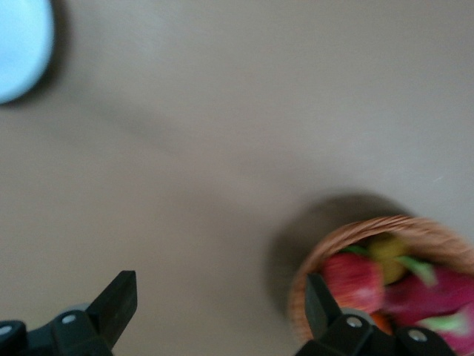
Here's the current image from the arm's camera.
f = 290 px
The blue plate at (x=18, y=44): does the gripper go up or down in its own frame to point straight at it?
up

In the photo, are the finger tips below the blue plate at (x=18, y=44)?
yes

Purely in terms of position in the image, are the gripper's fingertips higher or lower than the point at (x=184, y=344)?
higher

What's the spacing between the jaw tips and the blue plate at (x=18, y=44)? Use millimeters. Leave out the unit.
376

